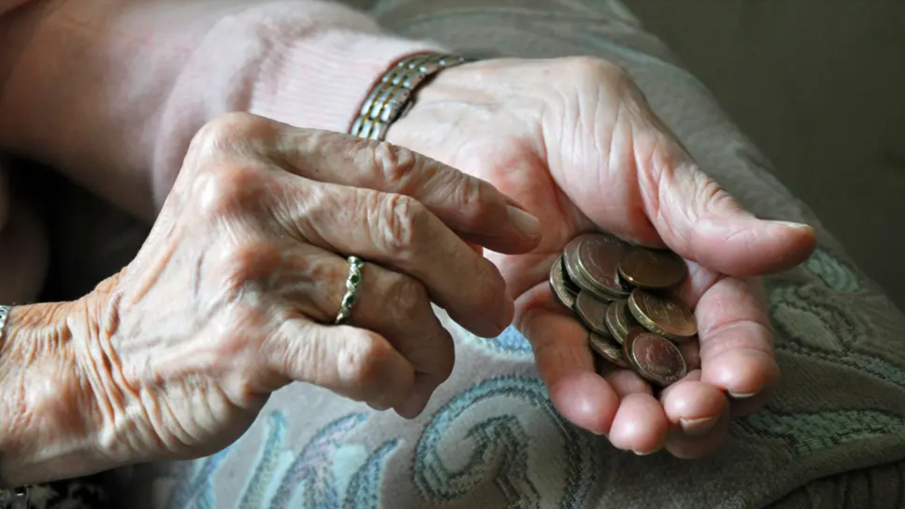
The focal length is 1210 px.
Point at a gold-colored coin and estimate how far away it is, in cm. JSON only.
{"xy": [662, 315], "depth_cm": 38.1}
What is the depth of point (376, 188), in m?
0.332
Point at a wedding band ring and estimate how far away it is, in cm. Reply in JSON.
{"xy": [350, 289], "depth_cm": 31.9}
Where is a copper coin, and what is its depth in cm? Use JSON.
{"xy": [652, 268], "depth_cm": 39.4}
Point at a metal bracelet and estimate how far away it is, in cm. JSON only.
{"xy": [398, 92], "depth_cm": 44.1}
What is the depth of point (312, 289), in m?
0.319
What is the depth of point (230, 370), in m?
0.318
